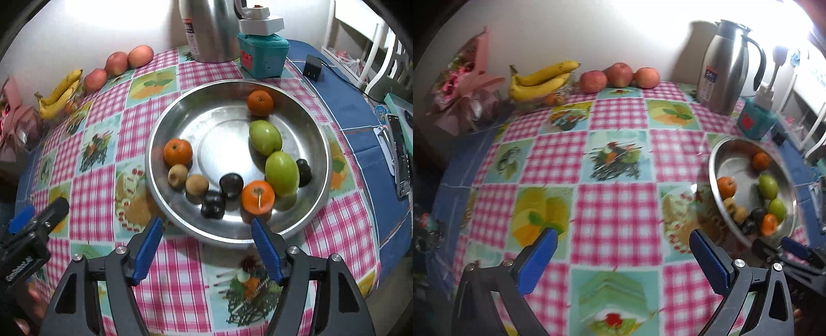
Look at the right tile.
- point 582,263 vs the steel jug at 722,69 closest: Point 582,263
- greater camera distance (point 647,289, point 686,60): Point 686,60
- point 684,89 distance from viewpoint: 15.9 inches
